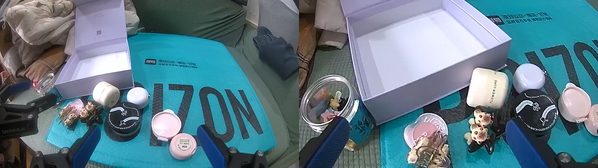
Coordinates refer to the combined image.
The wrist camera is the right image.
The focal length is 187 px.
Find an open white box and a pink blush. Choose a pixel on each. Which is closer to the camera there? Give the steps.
Open white box: pixel (428, 49), depth ≈ 31.4 cm
Pink blush: pixel (425, 131), depth ≈ 21.9 cm
Compare the depths: 21.9 < 31.4
Answer: pink blush
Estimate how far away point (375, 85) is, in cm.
27.0
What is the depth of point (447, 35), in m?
0.335
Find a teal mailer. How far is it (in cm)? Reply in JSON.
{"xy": [555, 25], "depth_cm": 35.7}
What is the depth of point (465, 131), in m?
0.221
